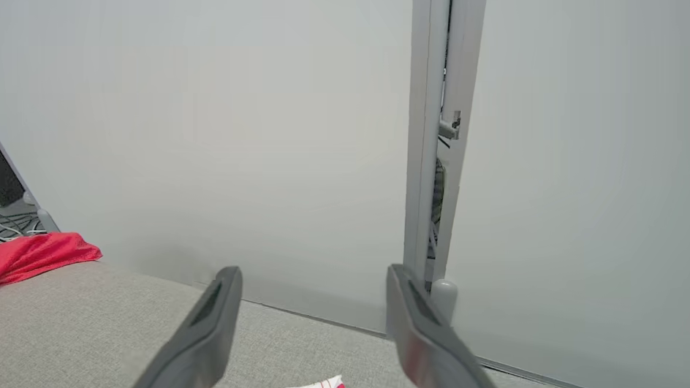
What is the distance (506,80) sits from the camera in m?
0.392

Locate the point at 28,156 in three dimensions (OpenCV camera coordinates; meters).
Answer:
(-0.725, -0.088, 0.753)

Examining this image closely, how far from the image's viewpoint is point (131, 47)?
0.511m

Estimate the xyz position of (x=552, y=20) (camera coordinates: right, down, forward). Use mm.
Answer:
(187, -158, 354)

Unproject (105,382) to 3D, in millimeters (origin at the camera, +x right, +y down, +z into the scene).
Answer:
(-214, 169, 292)

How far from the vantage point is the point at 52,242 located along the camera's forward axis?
1.590 ft

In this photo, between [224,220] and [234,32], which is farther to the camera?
[224,220]

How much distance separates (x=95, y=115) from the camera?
0.608 m

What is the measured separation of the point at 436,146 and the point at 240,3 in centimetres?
29.1

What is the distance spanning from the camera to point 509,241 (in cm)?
48.0

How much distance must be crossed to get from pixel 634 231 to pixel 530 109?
18.0 cm

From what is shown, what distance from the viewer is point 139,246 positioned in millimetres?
790

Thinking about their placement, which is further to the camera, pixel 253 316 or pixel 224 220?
pixel 224 220

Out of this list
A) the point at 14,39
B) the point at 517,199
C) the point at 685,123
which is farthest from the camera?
the point at 14,39

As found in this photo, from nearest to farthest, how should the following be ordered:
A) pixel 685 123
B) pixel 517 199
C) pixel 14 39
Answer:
pixel 685 123 → pixel 517 199 → pixel 14 39

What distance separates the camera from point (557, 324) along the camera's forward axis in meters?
0.514

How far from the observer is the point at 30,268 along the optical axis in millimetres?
454

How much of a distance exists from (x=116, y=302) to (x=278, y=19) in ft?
1.263

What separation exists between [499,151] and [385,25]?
188mm

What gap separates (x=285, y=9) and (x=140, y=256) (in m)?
0.671

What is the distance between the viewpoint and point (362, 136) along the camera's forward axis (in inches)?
18.59

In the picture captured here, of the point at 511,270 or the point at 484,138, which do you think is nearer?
the point at 484,138

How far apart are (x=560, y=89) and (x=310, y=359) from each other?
0.354m
